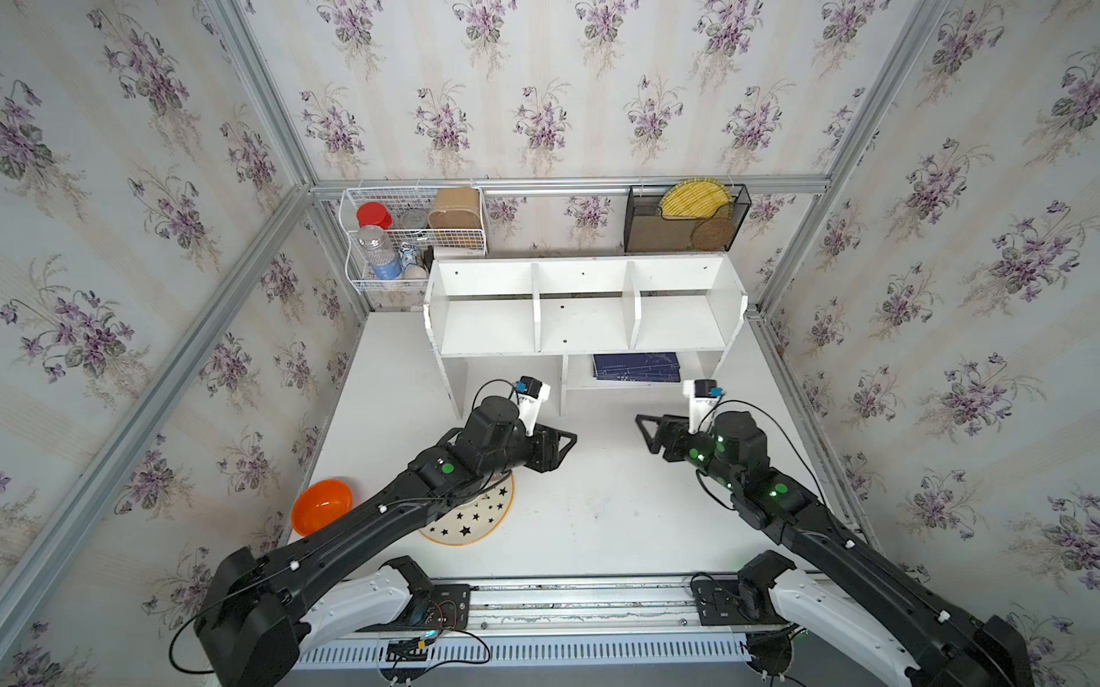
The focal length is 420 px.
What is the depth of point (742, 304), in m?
0.756
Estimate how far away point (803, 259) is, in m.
1.118
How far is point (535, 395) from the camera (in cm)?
68.4
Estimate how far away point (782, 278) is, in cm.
117.7
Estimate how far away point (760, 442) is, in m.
0.574
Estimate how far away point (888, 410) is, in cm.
87.0
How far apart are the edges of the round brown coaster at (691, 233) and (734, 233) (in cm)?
10.3
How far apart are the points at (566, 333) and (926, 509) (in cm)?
74.7
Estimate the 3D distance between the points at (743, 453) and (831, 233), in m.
0.728
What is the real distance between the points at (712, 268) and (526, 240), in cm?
49.8
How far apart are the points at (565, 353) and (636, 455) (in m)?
0.304
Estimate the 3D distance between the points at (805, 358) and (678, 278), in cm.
52.3
